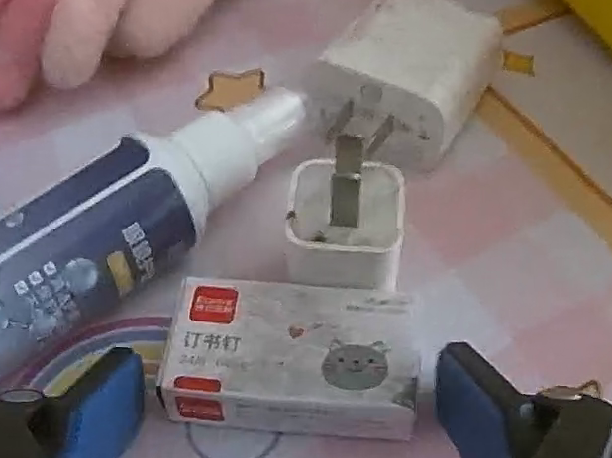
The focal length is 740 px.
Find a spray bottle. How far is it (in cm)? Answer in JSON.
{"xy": [61, 250], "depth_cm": 15.6}
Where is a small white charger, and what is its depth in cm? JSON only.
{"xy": [346, 231], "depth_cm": 15.9}
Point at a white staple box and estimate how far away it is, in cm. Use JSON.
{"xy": [290, 360], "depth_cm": 14.7}
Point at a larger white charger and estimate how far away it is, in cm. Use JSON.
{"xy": [410, 73], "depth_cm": 19.9}
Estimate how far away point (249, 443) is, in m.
0.152
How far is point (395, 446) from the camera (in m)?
0.151
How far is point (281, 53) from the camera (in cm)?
25.0
